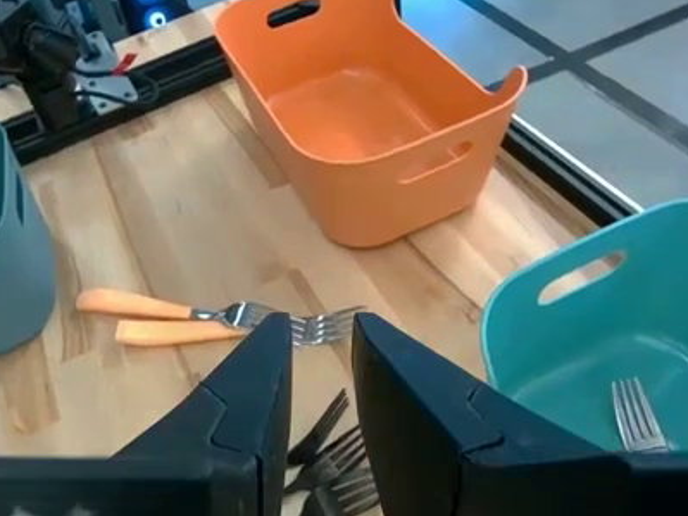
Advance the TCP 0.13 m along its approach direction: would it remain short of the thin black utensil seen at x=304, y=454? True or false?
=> True.
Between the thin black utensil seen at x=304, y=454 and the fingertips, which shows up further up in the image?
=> The fingertips.
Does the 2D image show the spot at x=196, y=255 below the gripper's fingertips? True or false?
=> False.
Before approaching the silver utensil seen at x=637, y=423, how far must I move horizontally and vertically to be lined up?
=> Right: 0.212 m, down: 0.170 m.
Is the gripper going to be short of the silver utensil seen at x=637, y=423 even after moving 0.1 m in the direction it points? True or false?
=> True.
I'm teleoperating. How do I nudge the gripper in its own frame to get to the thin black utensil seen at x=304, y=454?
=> Right: 0.006 m, down: 0.206 m, forward: 0.206 m.
